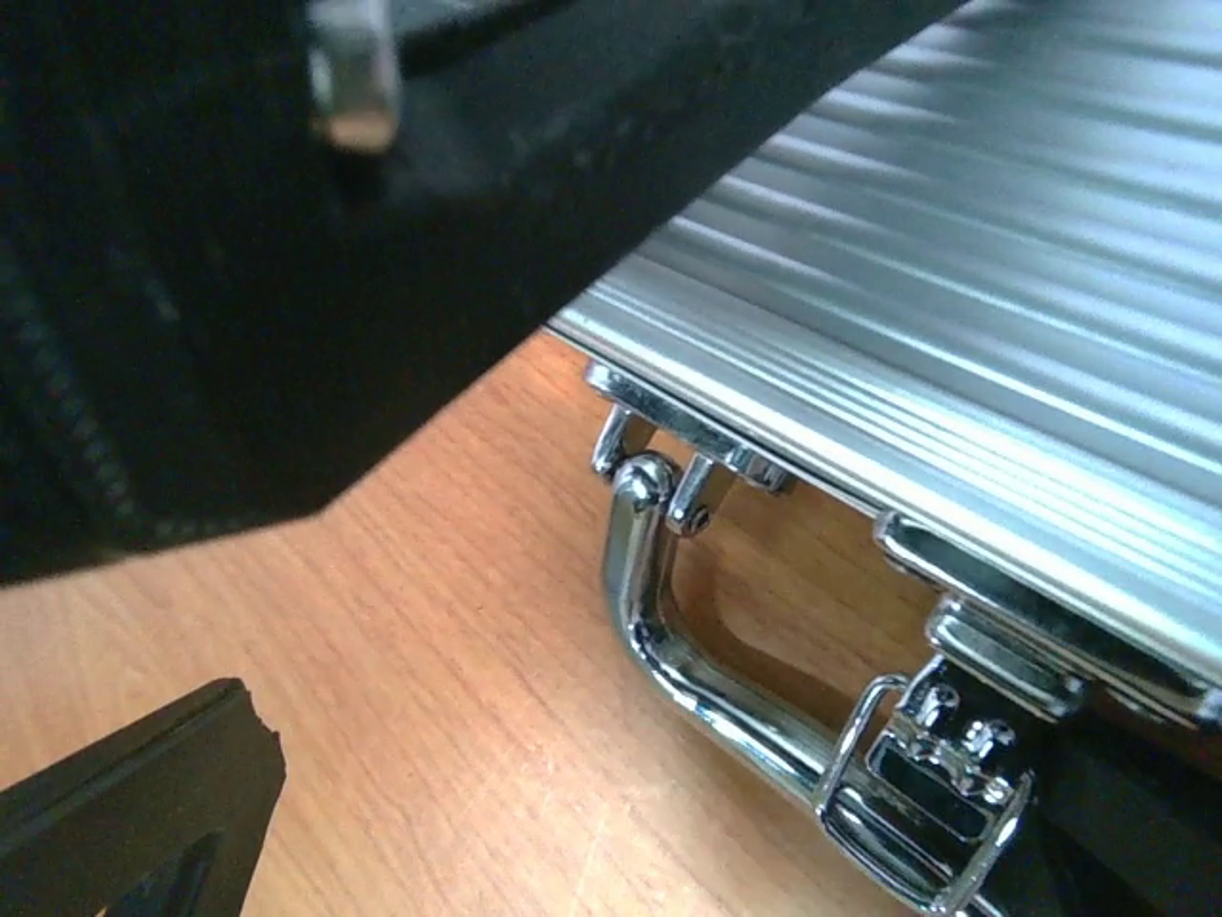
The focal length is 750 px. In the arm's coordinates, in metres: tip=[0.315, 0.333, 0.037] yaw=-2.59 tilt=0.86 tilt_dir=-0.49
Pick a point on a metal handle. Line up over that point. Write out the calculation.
Metal handle: pixel (787, 749)
Spot straight below the gripper: (694, 712)
Error right in the image ≈ 0.015 m
Error up in the image ≈ -0.004 m
Image right, in the arm's axes = (cos(yaw), sin(yaw)) = (cos(-2.59), sin(-2.59)) = (-0.852, -0.524)
Image up, in the arm's axes = (-sin(yaw), cos(yaw)) = (0.524, -0.852)
Move = error right × image right + error up × image up = 0.015 × (-0.852, -0.524) + (-0.004) × (0.524, -0.852) = (-0.015, -0.004) m
Target = tip + move = (0.315, 0.333) + (-0.015, -0.004) = (0.300, 0.329) m
Distance to move = √((-0.015)² + (-0.004)²) = 0.016 m
Lined up to begin with (within 0.02 m)? 0.016 < 0.02, so yes
